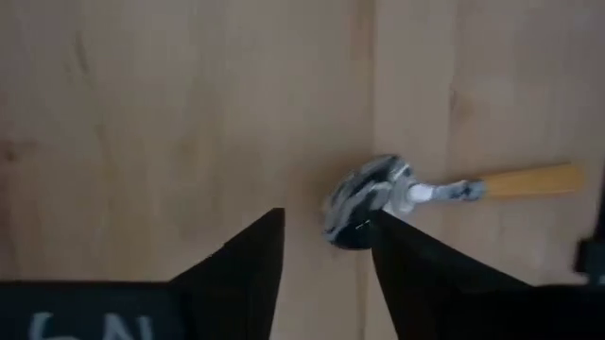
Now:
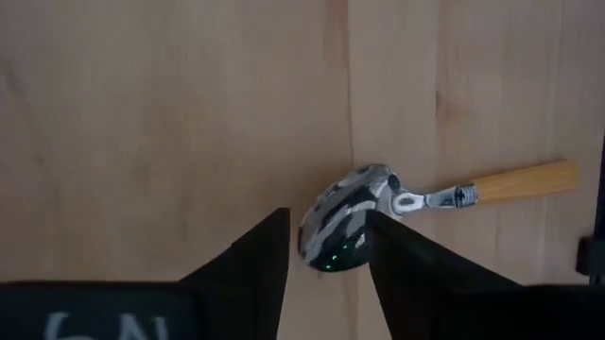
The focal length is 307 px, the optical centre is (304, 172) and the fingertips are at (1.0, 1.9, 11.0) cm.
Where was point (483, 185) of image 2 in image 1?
[489, 182]
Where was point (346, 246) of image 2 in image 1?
[362, 227]
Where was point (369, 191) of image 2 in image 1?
[385, 179]
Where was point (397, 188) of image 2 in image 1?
[410, 179]
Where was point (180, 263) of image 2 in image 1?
[209, 239]
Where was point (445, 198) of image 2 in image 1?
[453, 192]
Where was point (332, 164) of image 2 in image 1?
[352, 154]
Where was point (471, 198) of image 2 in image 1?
[477, 193]
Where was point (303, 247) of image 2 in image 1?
[326, 228]
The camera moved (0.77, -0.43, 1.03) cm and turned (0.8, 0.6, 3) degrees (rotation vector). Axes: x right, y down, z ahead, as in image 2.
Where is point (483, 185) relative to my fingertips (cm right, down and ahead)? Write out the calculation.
In image 1: (489, 182)
Lens distortion: small
With the camera's turn undone = (489, 182) rotated by (-0.8, -0.6, -3) degrees = (485, 177)
Disparity in y = 177 − 185 = -8 px, too small to triangulate
Estimated depth ≈ 14.7 cm
Right of the camera = (x − centre x) × depth ÷ focal length = (483 − 304) × 14.7 ÷ 307 = 8.6 cm
Down from the camera = (y − centre y) × depth ÷ focal length = (185 − 172) × 14.7 ÷ 307 = 0.6 cm
Offset = (right, down, depth) − fingertips = (8.6, 0.6, 14.7) − (1.0, 1.9, 11.0) = (7.6, -1.3, 3.7) cm
Between the fingers? no
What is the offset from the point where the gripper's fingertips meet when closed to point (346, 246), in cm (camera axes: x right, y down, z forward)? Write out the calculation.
In image 1: (362, 227)
Lens distortion: small
With the camera's turn undone = (362, 227) rotated by (-0.8, -0.6, -3) degrees = (362, 228)
Disparity in y = 228 − 246 = -18 px
Pixels from centre = 228 − 172 = 56 px
Depth = (focal length × move down − pixels from centre × move ahead) ÷ disparity = (307 × (-0.43) − 56 × 1.03) ÷ (-18) = (-132.01 − 57.68) ÷ (-18) = -189.69 ÷ (-18) = 10.5 cm
Right of the camera = (x − centre x) × depth ÷ focal length = (346 − 304) × 10.5 ÷ 307 = 1.4 cm
Down from the camera = (y − centre y) × depth ÷ focal length = (246 − 172) × 10.5 ÷ 307 = 2.5 cm
Offset = (right, down, depth) − fingertips = (1.4, 2.5, 10.5) − (1.0, 1.9, 11.0) = (0.4, 0.6, -0.5) cm
Between the fingers? yes
